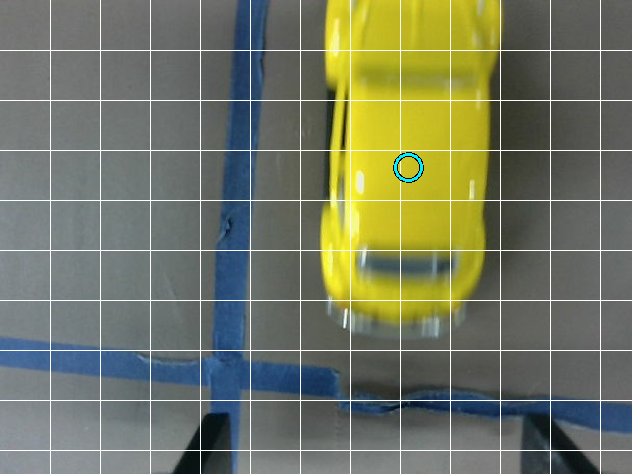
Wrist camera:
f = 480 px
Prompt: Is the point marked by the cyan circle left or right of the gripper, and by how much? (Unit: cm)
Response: 0.6 cm to the right

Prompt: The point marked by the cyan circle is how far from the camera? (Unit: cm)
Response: 12.2 cm

